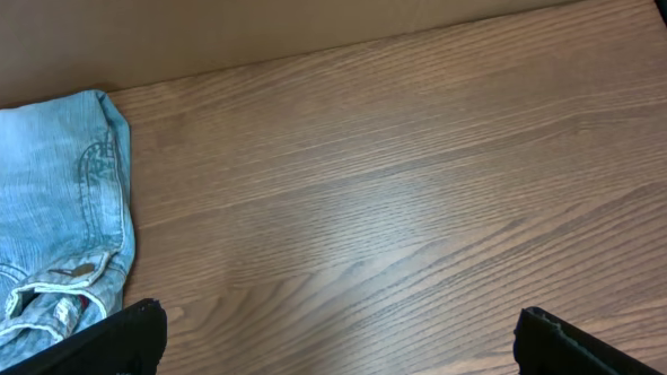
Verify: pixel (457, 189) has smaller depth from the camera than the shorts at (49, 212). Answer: no
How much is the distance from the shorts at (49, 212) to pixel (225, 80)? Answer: 22.1 centimetres
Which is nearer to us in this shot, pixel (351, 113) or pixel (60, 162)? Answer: pixel (60, 162)
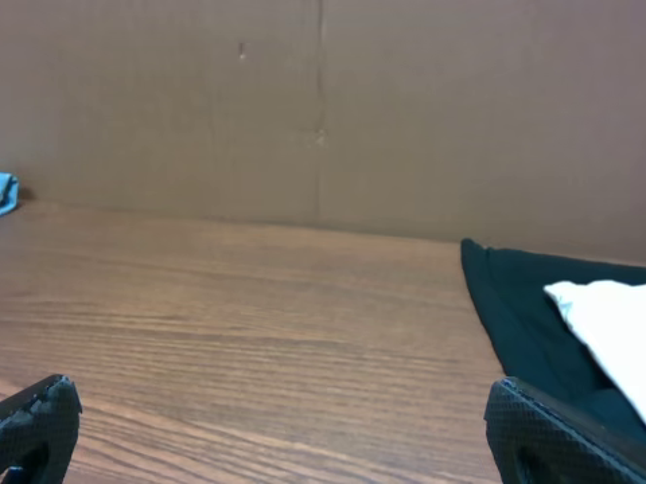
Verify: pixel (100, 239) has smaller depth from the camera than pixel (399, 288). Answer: no
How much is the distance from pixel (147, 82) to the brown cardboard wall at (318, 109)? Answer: 24.2 centimetres
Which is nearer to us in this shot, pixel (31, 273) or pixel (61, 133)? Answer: pixel (31, 273)
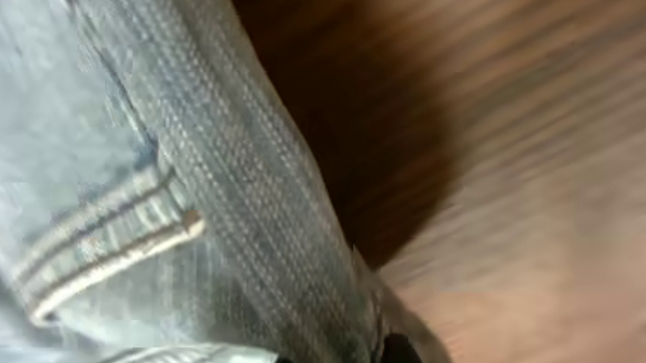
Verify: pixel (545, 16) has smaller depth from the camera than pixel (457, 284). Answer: yes
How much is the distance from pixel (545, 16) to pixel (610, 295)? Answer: 9.4 centimetres
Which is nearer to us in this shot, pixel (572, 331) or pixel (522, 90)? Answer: pixel (522, 90)
